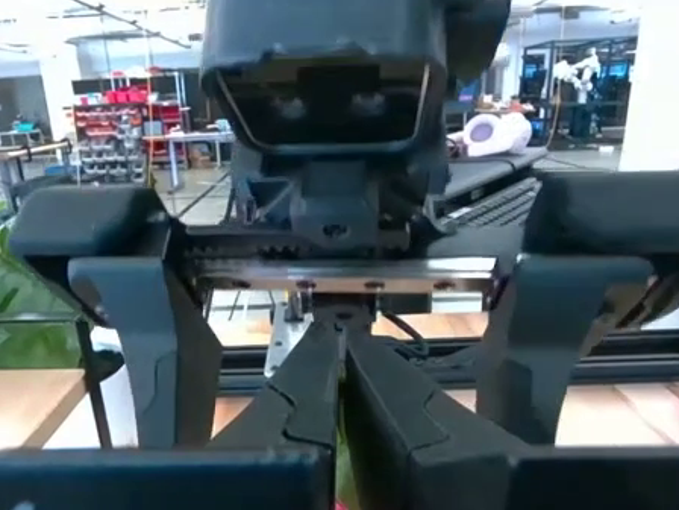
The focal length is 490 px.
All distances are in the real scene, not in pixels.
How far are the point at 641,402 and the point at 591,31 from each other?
180.58 inches

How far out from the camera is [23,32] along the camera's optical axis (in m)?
3.888

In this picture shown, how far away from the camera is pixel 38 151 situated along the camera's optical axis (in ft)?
13.446

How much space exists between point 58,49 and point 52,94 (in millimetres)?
399

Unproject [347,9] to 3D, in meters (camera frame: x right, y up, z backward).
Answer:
(0.001, 0.047, -0.094)

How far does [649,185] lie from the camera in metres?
0.123

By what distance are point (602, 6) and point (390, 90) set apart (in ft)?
16.356

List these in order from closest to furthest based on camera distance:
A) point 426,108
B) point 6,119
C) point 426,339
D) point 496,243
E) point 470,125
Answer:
point 426,108
point 496,243
point 426,339
point 470,125
point 6,119

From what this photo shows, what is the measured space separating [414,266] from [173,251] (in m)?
0.069

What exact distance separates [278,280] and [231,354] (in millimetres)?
412

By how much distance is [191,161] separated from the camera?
4679mm

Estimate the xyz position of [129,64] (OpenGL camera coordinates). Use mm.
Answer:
(-1878, 1699, -4217)

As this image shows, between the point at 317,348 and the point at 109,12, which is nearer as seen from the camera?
the point at 317,348

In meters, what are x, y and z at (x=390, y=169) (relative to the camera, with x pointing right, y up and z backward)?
(0.013, 0.023, -0.136)

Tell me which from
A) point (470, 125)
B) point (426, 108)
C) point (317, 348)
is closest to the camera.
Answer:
point (317, 348)

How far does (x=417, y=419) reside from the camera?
0.215 ft

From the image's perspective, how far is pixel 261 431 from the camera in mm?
61

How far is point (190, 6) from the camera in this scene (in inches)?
166.48

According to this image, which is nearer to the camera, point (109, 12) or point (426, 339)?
point (426, 339)

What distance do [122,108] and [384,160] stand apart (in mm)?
4801

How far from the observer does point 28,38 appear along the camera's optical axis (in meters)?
3.911

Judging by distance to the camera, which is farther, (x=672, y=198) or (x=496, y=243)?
(x=496, y=243)

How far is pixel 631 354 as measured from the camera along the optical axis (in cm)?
53.7
